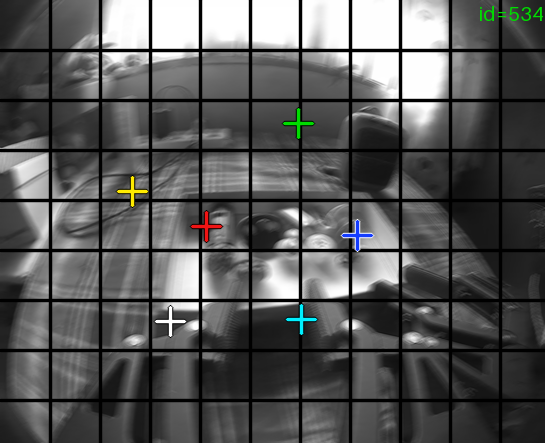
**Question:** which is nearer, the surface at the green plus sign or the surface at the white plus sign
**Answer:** the surface at the white plus sign

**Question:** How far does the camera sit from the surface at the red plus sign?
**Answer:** 23.9 cm

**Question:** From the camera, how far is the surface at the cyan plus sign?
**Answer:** 17.0 cm

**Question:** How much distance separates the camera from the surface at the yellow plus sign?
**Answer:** 27.9 cm

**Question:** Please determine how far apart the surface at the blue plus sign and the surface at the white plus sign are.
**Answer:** 22.0 cm

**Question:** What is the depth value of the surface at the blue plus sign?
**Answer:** 24.3 cm

